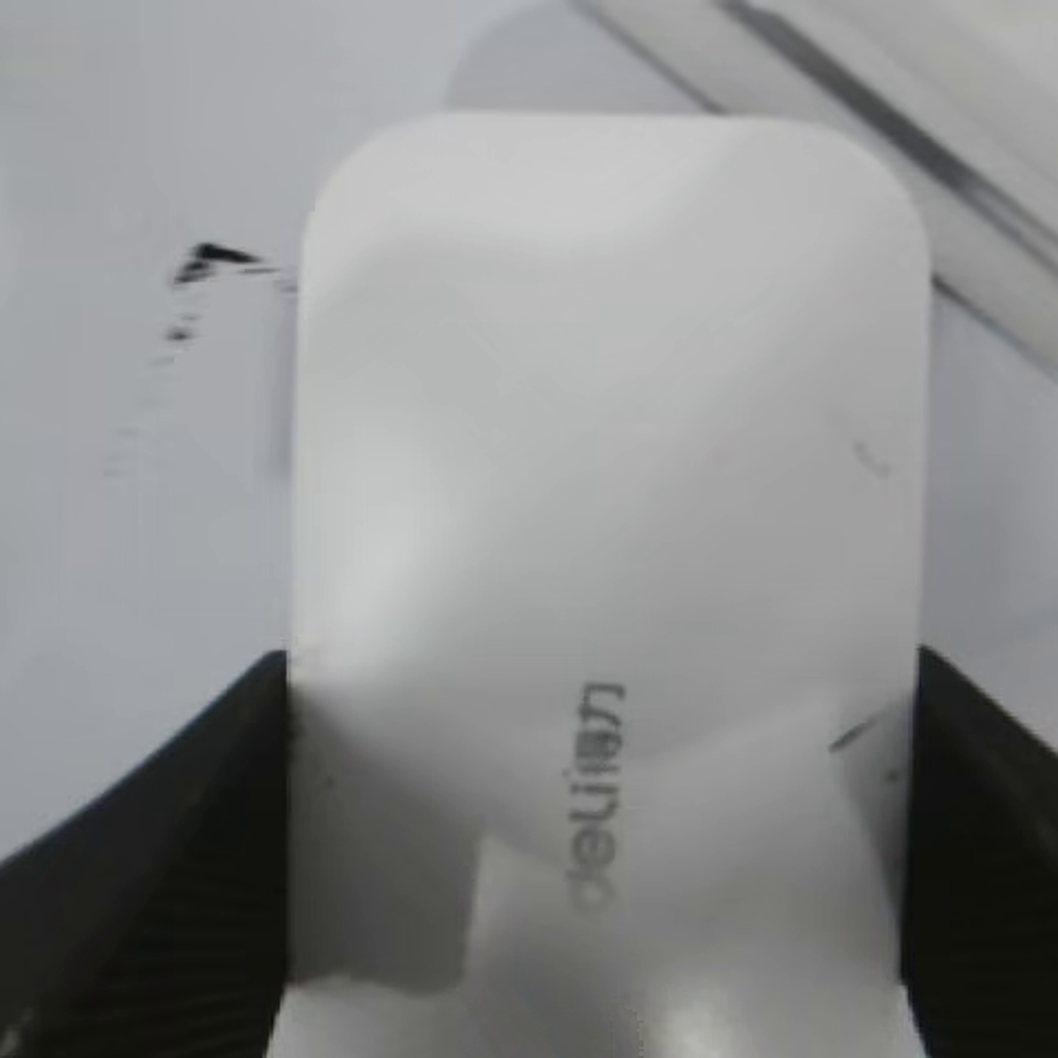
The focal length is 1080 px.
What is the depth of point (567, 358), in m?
0.10
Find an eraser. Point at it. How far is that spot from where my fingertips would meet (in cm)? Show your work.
Where the fingertips would meet: at (591, 715), depth ≈ 12.1 cm
Eraser: at (598, 400), depth ≈ 10.1 cm
Forward = object depth − fingertip depth = 10.1 − 12.1 = -2.0 cm
Right of the fingertips ≈ 0.1 cm
Down from the fingertips ≈ -3.4 cm
Total distance = √(forward² + right² + down²) = √((-2.0)² + 0.1² + (-3.4)²) = 3.9 cm
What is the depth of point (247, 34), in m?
0.14
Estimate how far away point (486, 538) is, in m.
0.10
